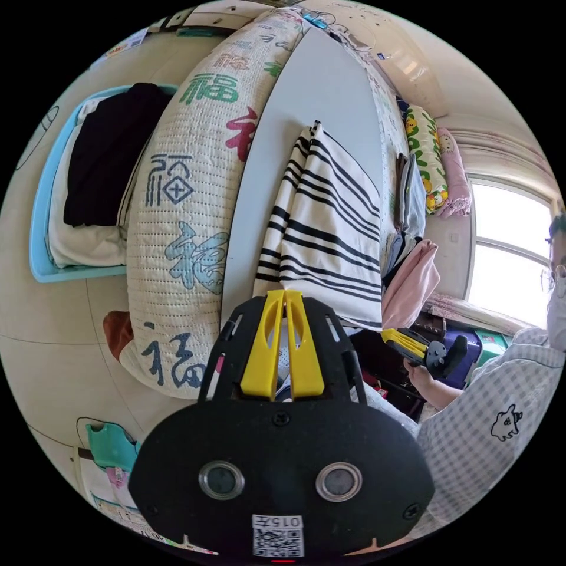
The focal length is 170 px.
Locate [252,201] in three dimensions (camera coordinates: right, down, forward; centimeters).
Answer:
(-4.4, -11.4, 19.6)

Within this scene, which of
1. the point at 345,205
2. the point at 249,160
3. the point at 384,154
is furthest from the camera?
the point at 384,154

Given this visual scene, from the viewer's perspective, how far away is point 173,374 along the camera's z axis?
180 mm

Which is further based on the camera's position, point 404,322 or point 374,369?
point 374,369

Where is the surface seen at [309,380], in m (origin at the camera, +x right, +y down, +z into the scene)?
(0.010, 0.039, 0.064)

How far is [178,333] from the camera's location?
176mm

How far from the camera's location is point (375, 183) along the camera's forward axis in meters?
0.389

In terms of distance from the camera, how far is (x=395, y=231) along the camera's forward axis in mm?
589

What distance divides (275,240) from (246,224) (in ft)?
0.146

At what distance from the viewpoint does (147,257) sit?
0.150 m

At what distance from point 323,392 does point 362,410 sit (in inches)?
0.71

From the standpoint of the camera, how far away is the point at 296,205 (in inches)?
8.80

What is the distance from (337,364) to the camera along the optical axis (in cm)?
6.9

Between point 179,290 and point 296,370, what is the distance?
0.554 feet

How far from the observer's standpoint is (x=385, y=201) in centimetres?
47.9

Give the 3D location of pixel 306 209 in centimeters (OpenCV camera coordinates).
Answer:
(3.1, -12.0, 23.1)

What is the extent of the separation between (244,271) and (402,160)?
0.886 m

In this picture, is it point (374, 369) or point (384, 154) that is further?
point (374, 369)

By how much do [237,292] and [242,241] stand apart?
0.216 feet

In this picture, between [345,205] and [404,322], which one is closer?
[345,205]

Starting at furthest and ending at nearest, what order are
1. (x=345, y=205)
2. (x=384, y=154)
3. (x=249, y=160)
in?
(x=384, y=154) > (x=345, y=205) > (x=249, y=160)

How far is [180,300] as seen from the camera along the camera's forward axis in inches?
6.78

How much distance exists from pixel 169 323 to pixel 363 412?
0.210 m
